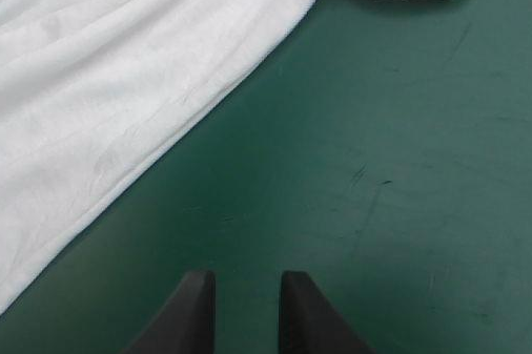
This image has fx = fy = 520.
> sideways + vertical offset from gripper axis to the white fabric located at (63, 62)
Move the gripper 100 mm to the left and 28 mm up.
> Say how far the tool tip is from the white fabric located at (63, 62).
Around 217 mm, I'd say.
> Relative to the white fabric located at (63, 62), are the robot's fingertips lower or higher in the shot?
In the shot, the robot's fingertips appear lower than the white fabric located at (63, 62).
